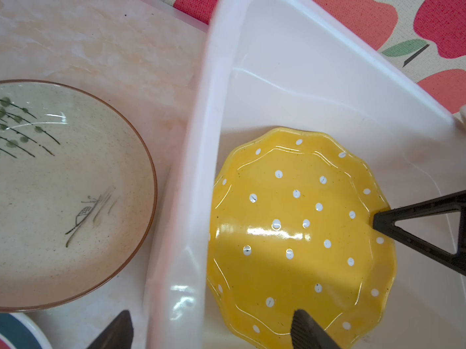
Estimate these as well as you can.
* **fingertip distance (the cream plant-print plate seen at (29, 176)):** 20.3 cm
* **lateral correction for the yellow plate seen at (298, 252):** Right
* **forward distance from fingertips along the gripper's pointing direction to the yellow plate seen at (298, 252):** 8.7 cm
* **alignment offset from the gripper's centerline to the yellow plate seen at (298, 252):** Right by 7.3 cm, then down by 4.0 cm
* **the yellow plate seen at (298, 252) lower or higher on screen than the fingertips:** Higher
